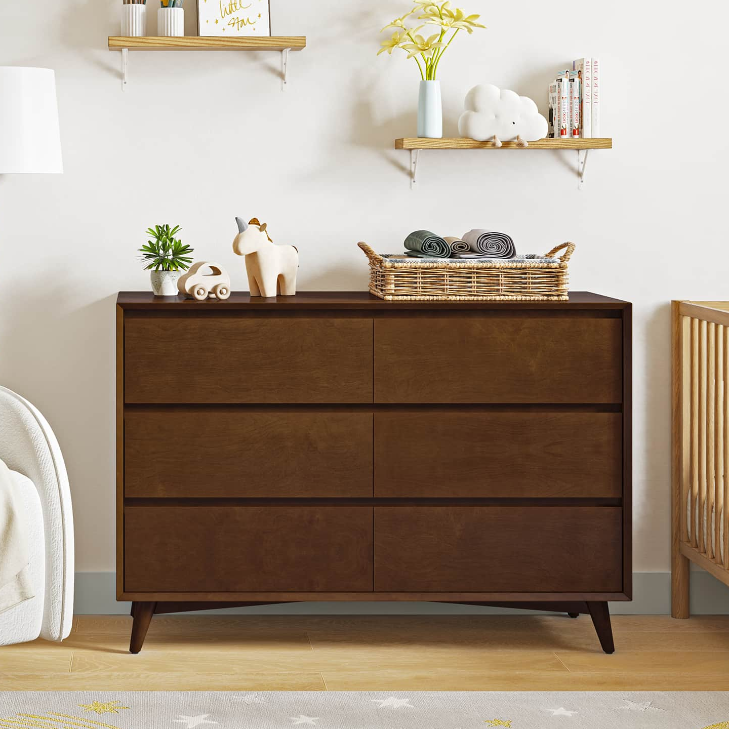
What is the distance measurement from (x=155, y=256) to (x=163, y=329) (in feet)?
0.82

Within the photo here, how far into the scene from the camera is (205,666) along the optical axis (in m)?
2.38

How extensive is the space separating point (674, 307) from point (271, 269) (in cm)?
115

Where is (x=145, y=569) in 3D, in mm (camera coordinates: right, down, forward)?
(-537, 502, 2394)

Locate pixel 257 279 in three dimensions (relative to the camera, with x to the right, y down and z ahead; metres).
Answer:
(-0.27, -0.22, 2.49)

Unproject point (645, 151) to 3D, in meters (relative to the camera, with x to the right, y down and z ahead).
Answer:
(0.79, -0.60, 2.78)

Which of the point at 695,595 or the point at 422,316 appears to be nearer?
the point at 422,316

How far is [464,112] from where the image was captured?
8.69 feet

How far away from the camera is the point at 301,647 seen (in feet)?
8.26

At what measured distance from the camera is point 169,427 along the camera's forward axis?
2.36 metres

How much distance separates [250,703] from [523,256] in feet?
4.26

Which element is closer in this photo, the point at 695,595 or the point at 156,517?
the point at 156,517

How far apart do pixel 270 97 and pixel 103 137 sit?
0.47 meters

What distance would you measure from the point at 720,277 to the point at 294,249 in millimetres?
1238

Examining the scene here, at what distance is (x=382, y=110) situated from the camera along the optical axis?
8.94ft

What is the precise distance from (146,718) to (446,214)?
5.02 feet

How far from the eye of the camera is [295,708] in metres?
2.12

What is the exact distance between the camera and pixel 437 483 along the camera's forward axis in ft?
7.91

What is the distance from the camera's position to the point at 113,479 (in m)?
2.76

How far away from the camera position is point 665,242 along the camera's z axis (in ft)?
9.22
